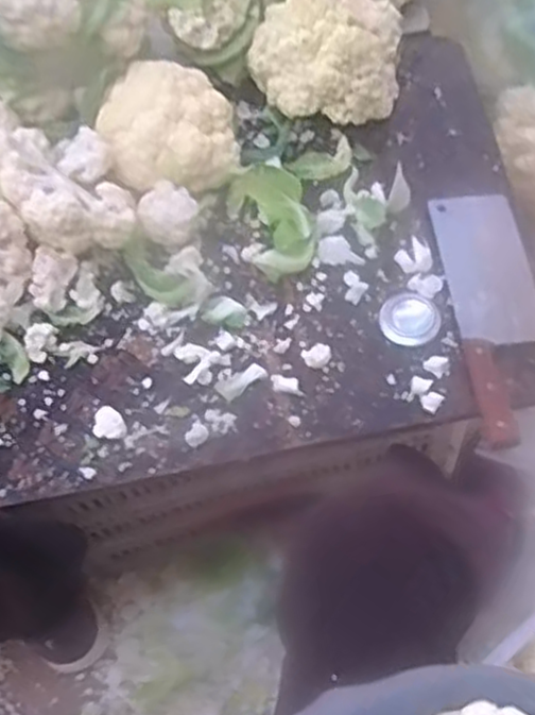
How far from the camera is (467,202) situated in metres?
0.874

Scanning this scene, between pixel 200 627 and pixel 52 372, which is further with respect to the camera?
pixel 200 627

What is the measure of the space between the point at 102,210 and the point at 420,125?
0.383m

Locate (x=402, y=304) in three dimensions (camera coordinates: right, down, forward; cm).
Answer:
(14.4, -4.9, 80.7)

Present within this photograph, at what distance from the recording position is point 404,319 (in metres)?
0.797

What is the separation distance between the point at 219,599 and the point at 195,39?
0.622 m

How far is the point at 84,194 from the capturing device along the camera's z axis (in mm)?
836

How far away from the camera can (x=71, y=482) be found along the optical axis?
748mm

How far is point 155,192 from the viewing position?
852 millimetres

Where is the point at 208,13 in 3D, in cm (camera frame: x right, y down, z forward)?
(-5.1, -33.2, 89.1)

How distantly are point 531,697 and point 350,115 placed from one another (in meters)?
0.710

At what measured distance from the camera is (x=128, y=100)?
87.0 cm

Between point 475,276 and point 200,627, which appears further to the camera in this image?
point 200,627

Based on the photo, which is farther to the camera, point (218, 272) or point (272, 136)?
point (272, 136)

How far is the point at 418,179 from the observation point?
897mm

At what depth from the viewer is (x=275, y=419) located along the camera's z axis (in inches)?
29.69

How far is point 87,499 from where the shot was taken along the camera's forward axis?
0.813m

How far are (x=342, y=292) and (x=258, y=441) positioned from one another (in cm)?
19.2

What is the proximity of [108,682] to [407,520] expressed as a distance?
578mm

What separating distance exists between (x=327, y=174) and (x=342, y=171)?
0.018 metres

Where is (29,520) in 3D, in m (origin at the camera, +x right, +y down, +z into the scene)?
(-0.239, 0.170, 0.780)
